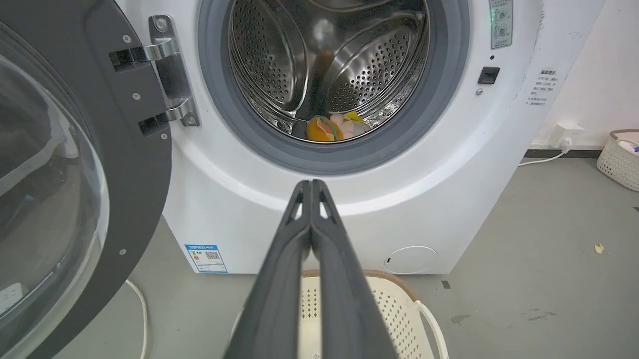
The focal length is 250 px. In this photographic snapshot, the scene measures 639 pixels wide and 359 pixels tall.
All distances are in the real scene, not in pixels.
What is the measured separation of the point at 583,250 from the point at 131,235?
107.1 centimetres

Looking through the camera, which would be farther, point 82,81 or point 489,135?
point 489,135

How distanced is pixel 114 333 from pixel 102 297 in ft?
1.07

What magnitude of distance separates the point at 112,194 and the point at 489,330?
0.72 m

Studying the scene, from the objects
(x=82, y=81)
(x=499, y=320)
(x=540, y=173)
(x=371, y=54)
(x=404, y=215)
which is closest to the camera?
(x=82, y=81)

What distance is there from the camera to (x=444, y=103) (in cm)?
34.2

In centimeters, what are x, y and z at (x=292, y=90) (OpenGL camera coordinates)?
(-6.7, 23.4, -68.9)

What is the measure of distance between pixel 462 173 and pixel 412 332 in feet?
0.93

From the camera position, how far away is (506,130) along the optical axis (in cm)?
34.1

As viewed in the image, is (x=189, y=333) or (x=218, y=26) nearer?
(x=218, y=26)

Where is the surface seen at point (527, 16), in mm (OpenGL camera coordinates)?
(248, 184, -267)

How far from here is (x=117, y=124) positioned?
0.840 feet

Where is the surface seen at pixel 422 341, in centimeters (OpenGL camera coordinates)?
(17.1, -27.1, -38.1)

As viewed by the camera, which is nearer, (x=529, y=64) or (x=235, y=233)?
(x=529, y=64)

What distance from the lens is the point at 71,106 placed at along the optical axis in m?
0.22

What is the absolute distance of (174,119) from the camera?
322 mm

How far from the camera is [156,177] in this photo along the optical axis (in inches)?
12.40

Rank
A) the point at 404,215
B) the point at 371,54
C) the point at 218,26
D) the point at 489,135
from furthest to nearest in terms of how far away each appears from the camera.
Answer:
the point at 371,54 > the point at 404,215 > the point at 489,135 > the point at 218,26

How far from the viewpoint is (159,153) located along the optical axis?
1.013ft

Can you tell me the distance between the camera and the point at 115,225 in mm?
284

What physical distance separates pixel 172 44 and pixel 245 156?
181 millimetres

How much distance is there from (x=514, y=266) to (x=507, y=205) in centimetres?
24.6

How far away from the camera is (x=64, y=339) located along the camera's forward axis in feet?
0.83
